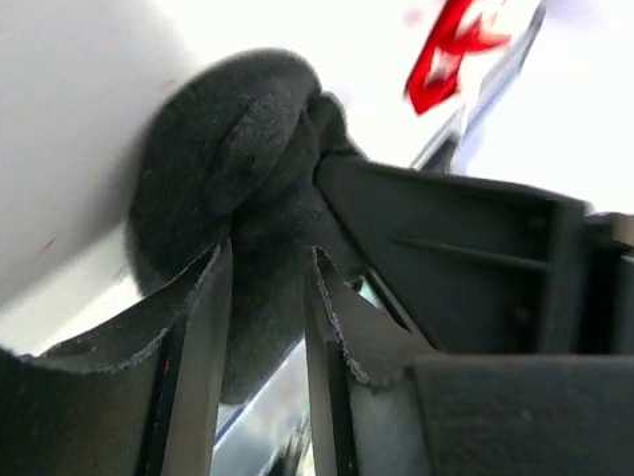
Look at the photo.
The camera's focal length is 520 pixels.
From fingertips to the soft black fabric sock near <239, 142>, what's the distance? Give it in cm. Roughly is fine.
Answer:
3 centimeters
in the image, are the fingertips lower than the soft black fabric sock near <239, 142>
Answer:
yes
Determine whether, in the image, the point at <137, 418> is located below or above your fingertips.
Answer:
below
